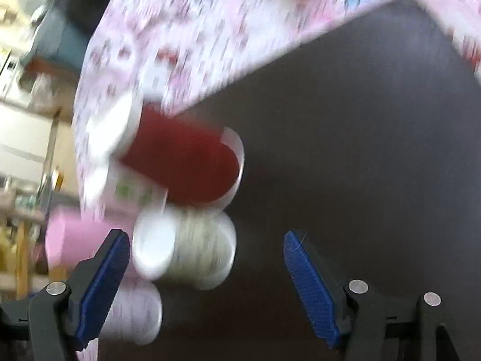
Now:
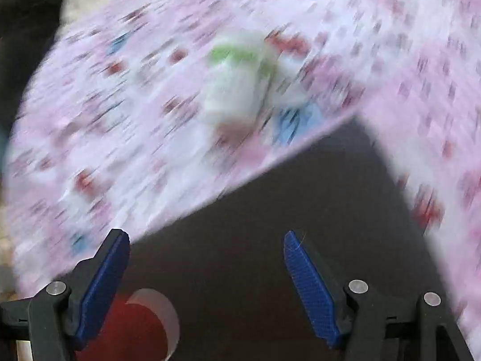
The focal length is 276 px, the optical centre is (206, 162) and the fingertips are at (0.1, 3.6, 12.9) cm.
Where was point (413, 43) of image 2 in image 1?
out of view
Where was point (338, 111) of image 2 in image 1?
out of view
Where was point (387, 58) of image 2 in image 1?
out of view
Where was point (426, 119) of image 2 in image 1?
out of view
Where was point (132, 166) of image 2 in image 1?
[213, 36]
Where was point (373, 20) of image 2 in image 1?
out of view
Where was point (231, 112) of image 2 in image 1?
out of view
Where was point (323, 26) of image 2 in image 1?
out of view
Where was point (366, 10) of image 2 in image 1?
out of view
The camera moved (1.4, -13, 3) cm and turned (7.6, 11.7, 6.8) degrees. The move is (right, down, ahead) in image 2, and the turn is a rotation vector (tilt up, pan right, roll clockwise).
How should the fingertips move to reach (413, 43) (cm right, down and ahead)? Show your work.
Match in image 1: out of view, so can't triangulate
Depth ≈ 18.1 cm
Right of the camera ≈ 18.9 cm
Down from the camera ≈ -10.9 cm
Offset = (right, down, depth) − fingertips = (18.9, -10.9, 18.1) − (0.1, 3.6, 12.9) = (18.8, -14.5, 5.2) cm
Is that point where the fingertips would close? no
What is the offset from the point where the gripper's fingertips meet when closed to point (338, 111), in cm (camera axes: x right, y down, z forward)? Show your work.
Match in image 1: out of view, so can't triangulate
Depth ≈ 22.0 cm
Right of the camera ≈ 11.6 cm
Down from the camera ≈ -4.4 cm
Offset = (right, down, depth) − fingertips = (11.6, -4.4, 22.0) − (0.1, 3.6, 12.9) = (11.5, -8.0, 9.1) cm
Is that point where the fingertips would close? no
